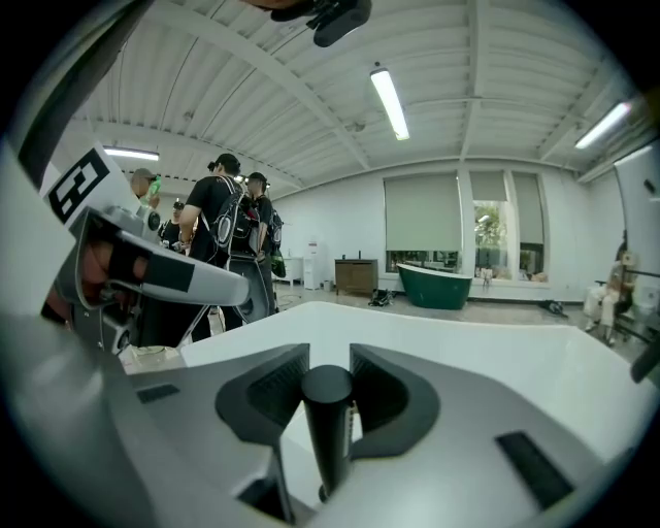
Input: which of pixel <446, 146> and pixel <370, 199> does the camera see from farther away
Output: pixel <370, 199>
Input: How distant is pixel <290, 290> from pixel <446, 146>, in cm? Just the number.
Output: 444
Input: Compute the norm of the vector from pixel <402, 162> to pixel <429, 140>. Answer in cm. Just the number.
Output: 65
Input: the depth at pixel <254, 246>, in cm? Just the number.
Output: 104
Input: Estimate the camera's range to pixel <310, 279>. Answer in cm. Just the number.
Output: 371
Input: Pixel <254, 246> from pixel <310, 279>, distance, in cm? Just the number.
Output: 272
